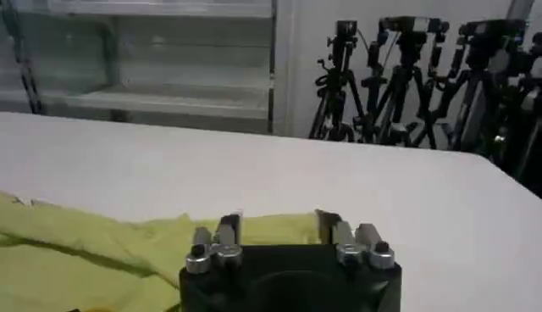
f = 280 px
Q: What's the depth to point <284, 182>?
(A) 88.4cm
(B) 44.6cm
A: B
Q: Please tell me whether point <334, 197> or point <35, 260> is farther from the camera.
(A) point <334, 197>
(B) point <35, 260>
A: A
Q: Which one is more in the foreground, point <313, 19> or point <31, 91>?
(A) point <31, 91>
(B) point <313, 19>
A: A
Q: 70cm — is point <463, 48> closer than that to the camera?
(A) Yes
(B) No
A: B
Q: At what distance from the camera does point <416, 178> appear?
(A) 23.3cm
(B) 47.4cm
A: B
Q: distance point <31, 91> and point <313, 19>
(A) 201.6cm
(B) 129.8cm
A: B
